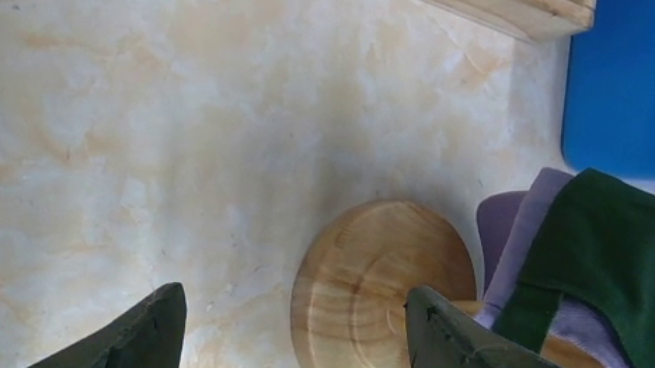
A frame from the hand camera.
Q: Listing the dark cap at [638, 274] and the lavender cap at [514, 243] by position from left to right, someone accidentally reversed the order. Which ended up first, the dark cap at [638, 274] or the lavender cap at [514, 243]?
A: the dark cap
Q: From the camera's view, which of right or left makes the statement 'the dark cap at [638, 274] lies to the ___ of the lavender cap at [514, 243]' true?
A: right
